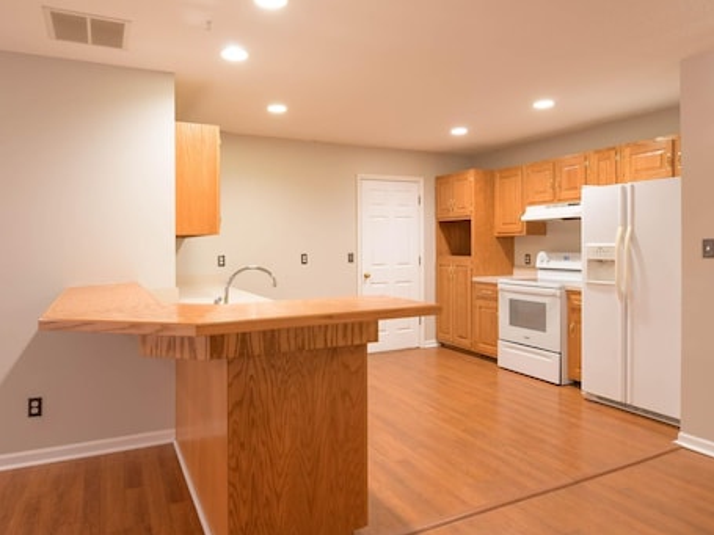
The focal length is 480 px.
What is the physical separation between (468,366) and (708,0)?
147 inches

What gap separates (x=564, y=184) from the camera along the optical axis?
468 centimetres

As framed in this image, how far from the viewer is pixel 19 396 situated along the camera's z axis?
2.78 meters

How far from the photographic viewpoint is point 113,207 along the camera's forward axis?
2960 mm

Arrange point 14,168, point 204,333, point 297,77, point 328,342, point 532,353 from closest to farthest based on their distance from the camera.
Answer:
point 204,333 → point 328,342 → point 14,168 → point 297,77 → point 532,353

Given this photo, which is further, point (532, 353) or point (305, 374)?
point (532, 353)

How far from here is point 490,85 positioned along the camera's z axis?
3.44m

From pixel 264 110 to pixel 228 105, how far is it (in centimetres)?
31

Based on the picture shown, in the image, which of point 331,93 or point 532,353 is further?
point 532,353

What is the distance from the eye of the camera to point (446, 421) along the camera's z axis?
357 cm

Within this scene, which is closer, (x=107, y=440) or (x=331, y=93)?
(x=107, y=440)

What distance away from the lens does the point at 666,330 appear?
353 centimetres

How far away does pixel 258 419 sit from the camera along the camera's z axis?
5.98 ft

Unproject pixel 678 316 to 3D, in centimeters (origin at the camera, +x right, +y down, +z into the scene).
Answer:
(223, 33, 344)

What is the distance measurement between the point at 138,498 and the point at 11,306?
1.35 metres

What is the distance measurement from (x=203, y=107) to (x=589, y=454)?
375cm

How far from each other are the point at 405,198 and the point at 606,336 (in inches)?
108

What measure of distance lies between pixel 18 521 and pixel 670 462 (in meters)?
3.50

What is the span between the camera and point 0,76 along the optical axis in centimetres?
265

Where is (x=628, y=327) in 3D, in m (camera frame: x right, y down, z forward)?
(2.07, 0.45, 3.76)

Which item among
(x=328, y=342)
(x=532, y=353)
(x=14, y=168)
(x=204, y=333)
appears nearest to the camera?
(x=204, y=333)

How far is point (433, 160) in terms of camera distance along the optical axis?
6.02m

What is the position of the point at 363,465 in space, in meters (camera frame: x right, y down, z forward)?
(0.02, 0.82, 2.04)
